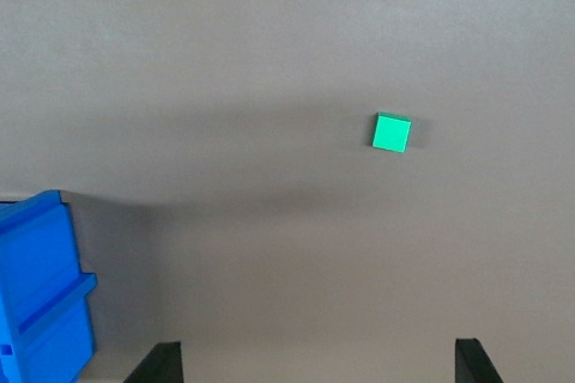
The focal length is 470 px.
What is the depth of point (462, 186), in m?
0.554
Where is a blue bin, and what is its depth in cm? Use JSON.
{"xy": [23, 310], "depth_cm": 49.6}
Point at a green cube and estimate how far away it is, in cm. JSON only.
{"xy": [391, 133], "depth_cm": 51.1}
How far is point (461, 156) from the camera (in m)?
0.544
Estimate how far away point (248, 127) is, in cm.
54.6
